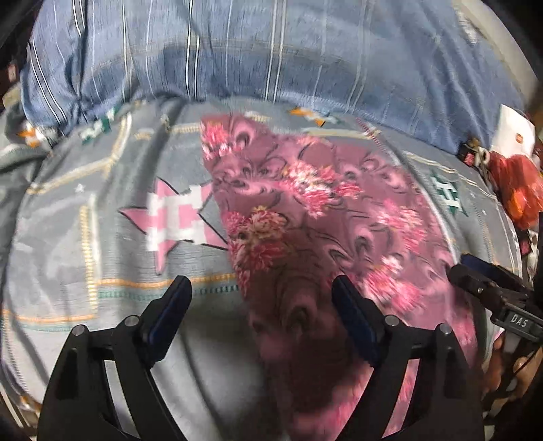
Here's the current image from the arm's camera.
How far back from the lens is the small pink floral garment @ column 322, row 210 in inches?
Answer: About 5.7 inches.
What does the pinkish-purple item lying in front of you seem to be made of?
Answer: Soft fabric
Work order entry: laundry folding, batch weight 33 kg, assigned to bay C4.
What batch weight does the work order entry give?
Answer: 33 kg
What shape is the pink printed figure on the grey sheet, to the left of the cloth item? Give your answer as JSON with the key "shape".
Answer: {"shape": "star"}
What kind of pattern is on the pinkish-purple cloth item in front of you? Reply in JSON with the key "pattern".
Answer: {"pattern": "floral"}
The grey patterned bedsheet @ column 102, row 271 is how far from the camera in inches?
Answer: About 4.8 inches.
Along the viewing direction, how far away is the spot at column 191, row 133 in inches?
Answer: About 9.2 inches.
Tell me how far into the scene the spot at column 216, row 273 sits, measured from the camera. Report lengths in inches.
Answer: About 6.0 inches.
